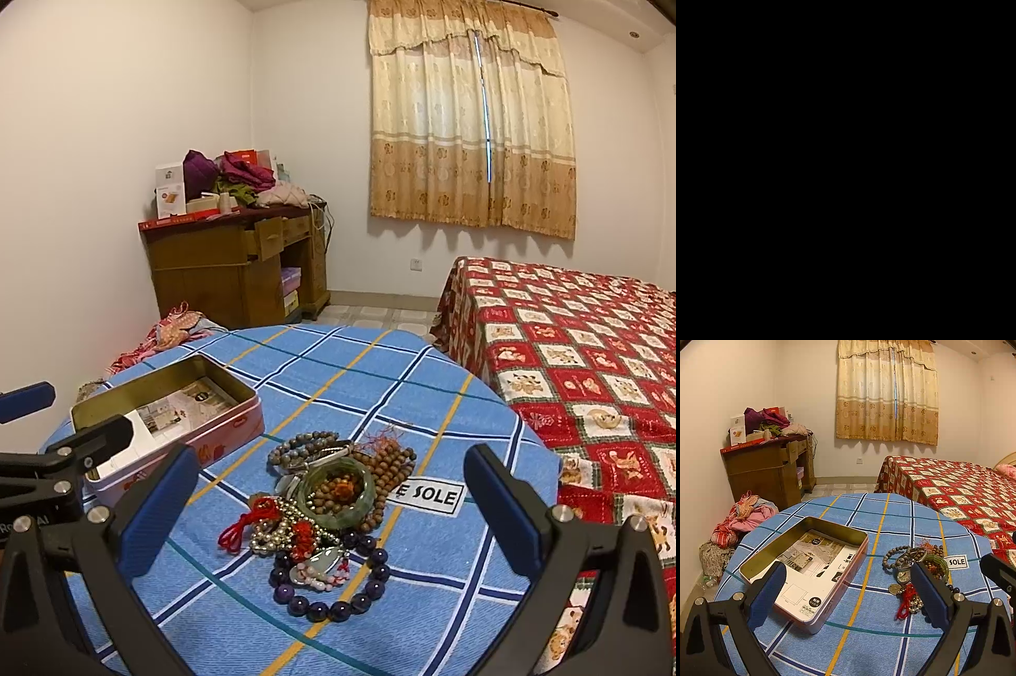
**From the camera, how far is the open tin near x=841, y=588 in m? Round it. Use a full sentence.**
The open tin near x=841, y=588 has a depth from the camera of 0.2 m.

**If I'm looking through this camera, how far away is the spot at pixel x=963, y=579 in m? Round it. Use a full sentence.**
The depth of the spot at pixel x=963, y=579 is 0.2 m.

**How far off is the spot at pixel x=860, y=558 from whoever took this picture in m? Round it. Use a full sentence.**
From the lens, the spot at pixel x=860, y=558 is about 0.3 m away.

